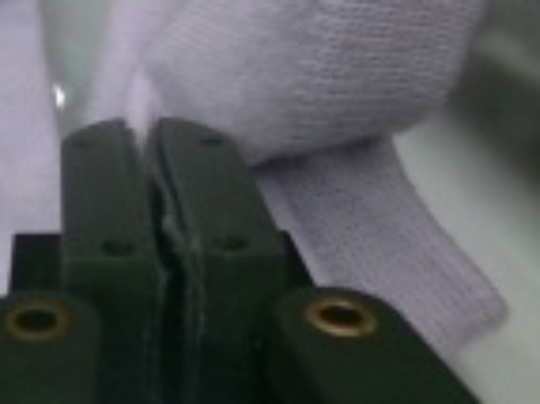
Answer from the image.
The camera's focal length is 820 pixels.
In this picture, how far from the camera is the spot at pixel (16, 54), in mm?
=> 134 millimetres
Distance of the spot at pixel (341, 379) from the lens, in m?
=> 0.064 metres
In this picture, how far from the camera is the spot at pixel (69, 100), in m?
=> 0.133 metres
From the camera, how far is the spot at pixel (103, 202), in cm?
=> 8.0 centimetres
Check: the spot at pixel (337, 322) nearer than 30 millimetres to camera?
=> No
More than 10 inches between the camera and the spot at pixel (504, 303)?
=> No
